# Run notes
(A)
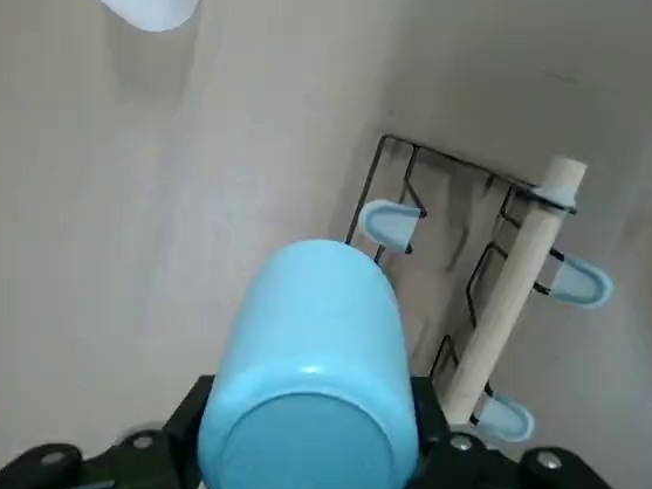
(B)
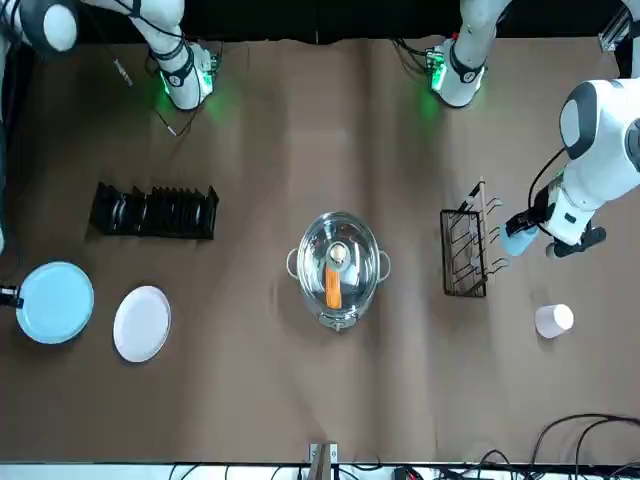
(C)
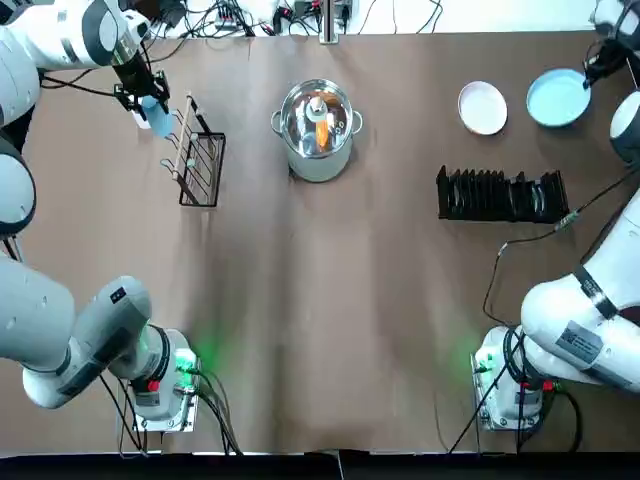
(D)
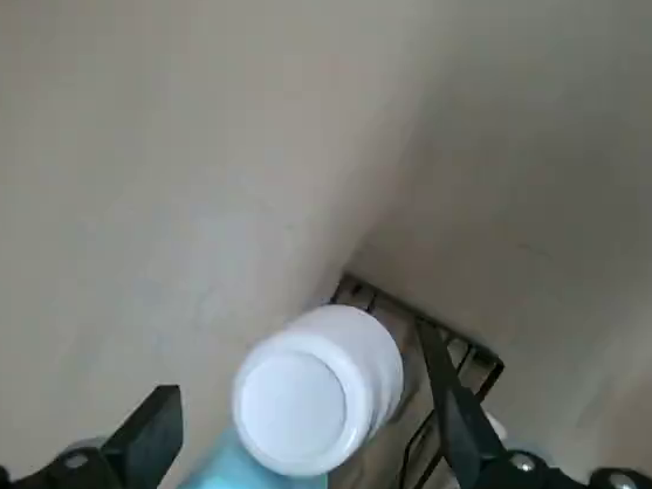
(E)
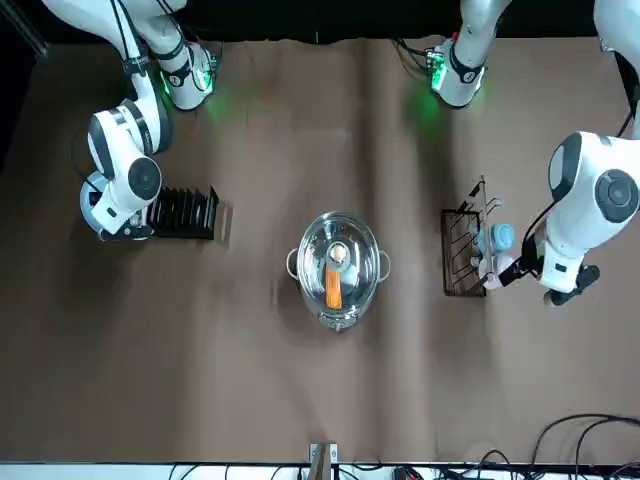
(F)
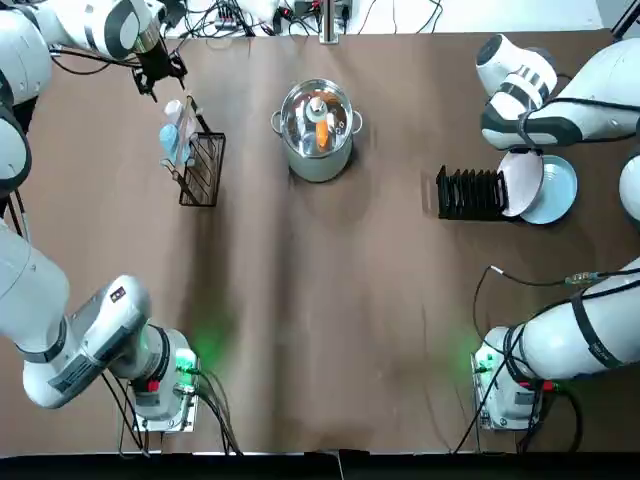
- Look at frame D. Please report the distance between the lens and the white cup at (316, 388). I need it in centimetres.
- 17.9 centimeters.
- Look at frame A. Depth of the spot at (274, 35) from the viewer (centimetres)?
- 33.2 centimeters.
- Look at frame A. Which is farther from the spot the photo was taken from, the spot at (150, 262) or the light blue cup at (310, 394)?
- The spot at (150, 262).
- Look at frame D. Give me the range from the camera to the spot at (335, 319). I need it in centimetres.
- 21.4 centimeters.
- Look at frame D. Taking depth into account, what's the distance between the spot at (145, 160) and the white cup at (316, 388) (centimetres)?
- 23.8 centimeters.
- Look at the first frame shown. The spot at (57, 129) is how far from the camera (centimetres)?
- 35.6 centimeters.
